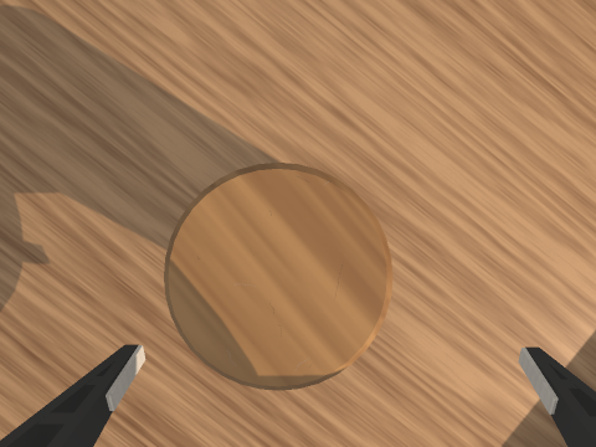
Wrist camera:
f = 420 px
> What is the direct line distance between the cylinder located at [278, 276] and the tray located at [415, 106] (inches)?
3.8in
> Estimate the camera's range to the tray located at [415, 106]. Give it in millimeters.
148mm
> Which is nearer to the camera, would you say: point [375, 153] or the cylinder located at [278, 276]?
the cylinder located at [278, 276]
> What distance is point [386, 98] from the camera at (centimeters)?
14.8cm
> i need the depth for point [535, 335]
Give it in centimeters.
14.6cm
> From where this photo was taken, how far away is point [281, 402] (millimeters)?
154mm
